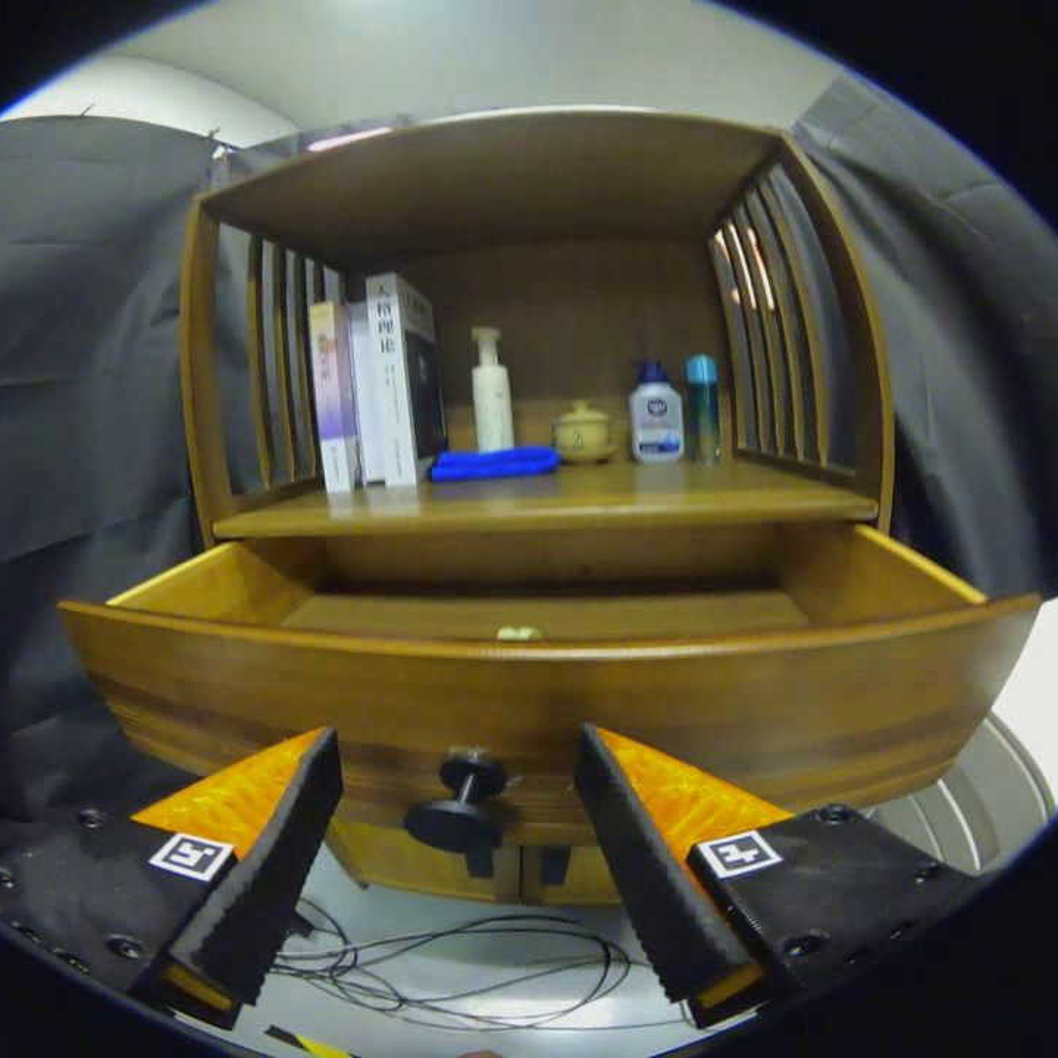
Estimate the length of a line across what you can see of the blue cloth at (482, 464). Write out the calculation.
Physical size ≈ 13.5 cm
Edge pixels: (430, 467), (559, 460)
Apparent size = sqrt((559 - 430)^2 + (467 - 460)^2) = 129 px
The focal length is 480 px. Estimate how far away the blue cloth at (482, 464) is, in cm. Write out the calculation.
Distance from the camera = focal length * physical size / apparent size = 480 * 13.5 / 129 = 50.2 cm
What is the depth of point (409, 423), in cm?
47.9
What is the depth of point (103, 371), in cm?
69.5
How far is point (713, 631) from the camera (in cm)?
33.4
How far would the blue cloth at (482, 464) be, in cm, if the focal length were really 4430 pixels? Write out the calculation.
Distance from the camera = focal length * physical size / apparent size = 4430 * 13.5 / 129 = 463.6 cm
